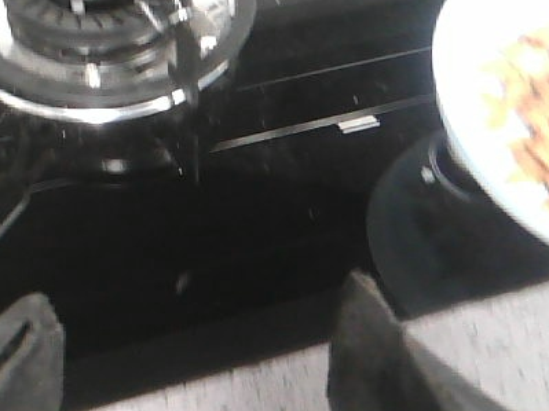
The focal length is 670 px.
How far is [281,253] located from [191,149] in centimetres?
7.7

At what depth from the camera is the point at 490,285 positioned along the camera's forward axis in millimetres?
326

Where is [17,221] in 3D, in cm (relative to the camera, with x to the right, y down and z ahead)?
(-12.5, 0.8, 31.9)

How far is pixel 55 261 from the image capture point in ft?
1.016

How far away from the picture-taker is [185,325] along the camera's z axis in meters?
0.299

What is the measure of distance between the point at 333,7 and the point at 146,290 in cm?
22.4

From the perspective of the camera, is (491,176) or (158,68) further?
(158,68)

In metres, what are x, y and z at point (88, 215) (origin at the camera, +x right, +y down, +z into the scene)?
(-0.091, 0.005, 0.325)

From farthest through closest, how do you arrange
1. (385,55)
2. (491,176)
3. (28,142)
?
(385,55)
(28,142)
(491,176)

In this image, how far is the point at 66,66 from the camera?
362mm

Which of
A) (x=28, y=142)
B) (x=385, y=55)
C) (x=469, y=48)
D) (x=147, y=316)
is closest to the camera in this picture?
(x=147, y=316)

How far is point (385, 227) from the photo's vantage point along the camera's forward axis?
0.338 meters

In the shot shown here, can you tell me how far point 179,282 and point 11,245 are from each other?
0.083m

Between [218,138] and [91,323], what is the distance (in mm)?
122

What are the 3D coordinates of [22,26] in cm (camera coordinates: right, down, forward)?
(-13.8, -9.8, 35.9)

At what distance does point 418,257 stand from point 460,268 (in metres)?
0.019

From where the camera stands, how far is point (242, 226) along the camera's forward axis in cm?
33.0

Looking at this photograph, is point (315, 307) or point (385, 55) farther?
point (385, 55)

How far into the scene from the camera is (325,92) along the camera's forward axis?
1.267ft

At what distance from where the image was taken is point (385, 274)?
323mm

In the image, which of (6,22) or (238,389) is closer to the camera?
(238,389)

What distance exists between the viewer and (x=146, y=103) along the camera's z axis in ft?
1.180

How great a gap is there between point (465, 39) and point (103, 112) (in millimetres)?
183
